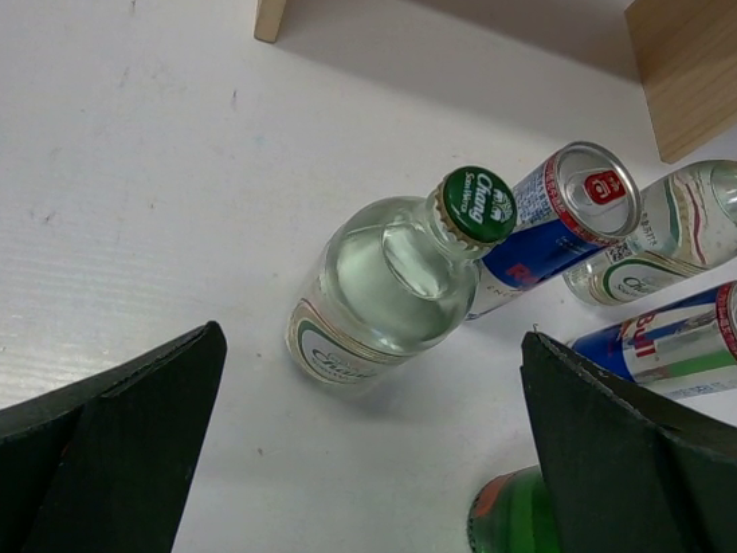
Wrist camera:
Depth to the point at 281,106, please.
Depth: 35.4 centimetres.
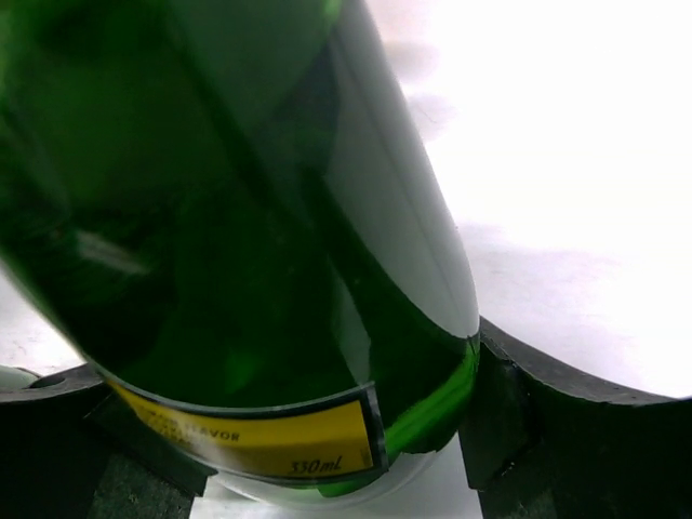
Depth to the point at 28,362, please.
Depth: 17.0 centimetres.
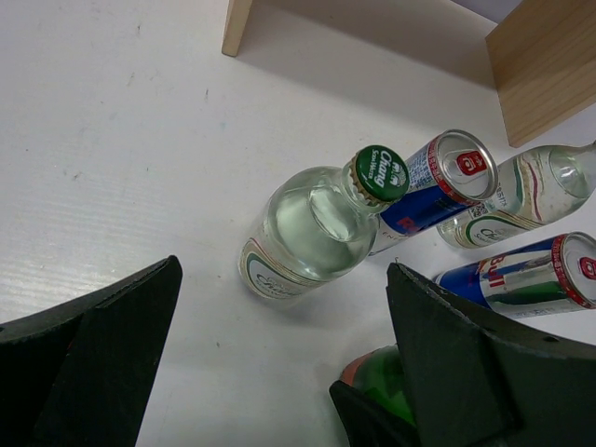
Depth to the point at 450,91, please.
Depth: 47.1 centimetres.
